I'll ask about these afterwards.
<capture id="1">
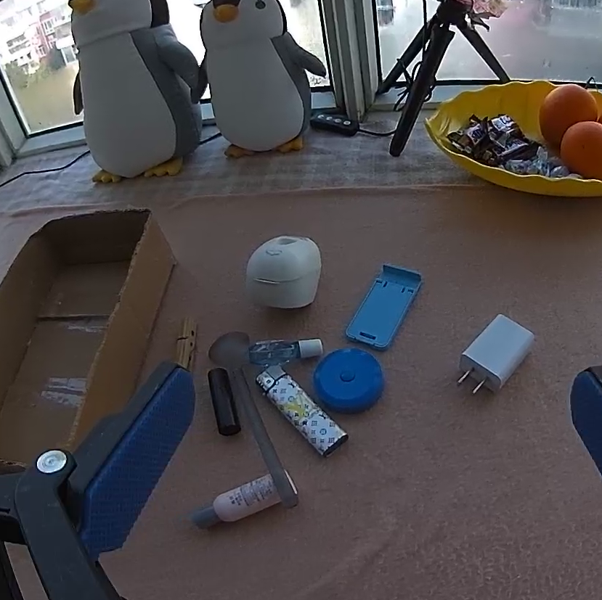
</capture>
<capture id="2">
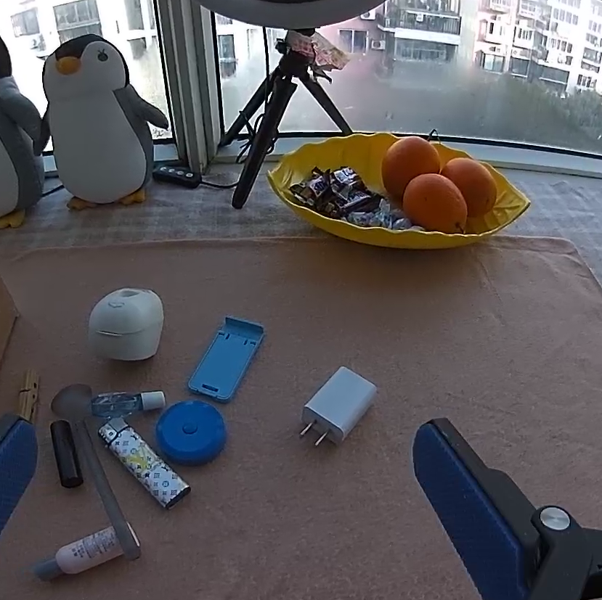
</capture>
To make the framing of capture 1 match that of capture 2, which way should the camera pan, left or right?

right

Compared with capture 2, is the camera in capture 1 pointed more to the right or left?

left

